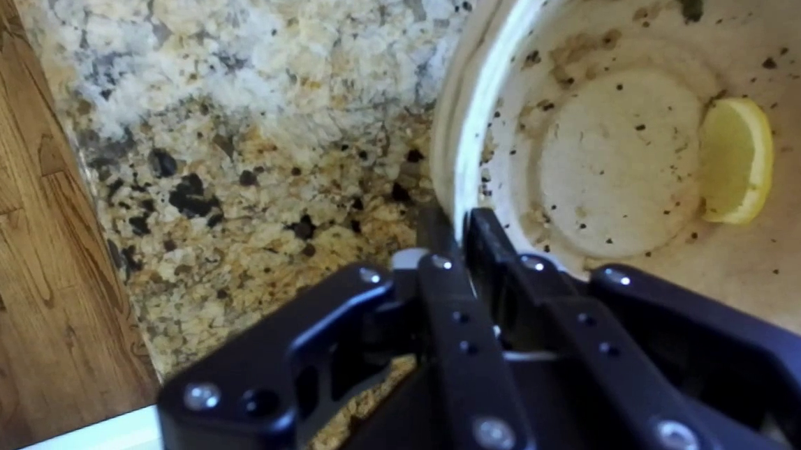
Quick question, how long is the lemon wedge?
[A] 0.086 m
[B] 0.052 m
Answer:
B
